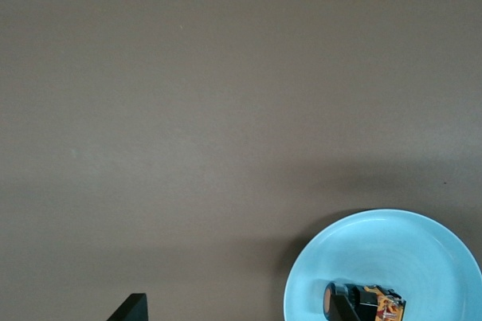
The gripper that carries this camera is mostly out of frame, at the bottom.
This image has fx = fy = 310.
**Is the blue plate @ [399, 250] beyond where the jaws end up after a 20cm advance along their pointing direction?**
No.

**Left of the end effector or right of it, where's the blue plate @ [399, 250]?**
Right.

